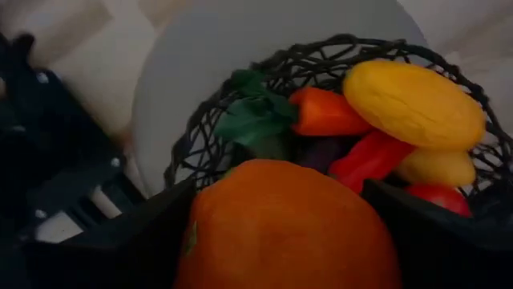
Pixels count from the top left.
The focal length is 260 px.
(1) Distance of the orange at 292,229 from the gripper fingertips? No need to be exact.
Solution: approx 4 centimeters
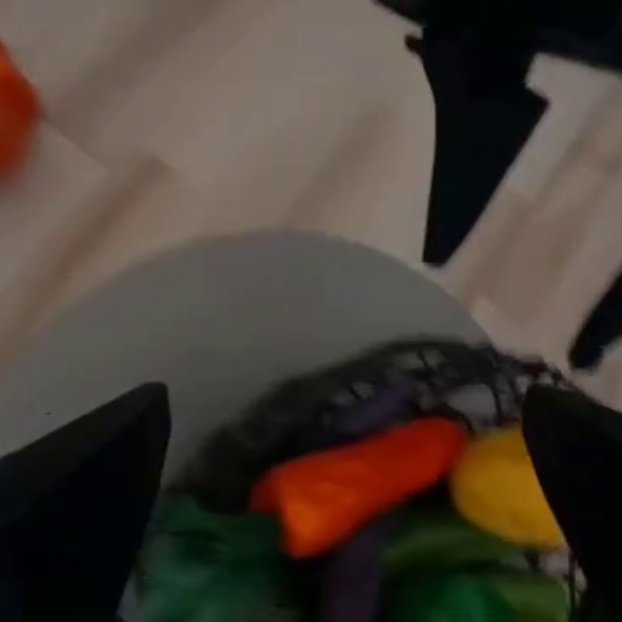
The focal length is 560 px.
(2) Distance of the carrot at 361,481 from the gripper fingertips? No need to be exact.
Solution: approx 16 centimeters
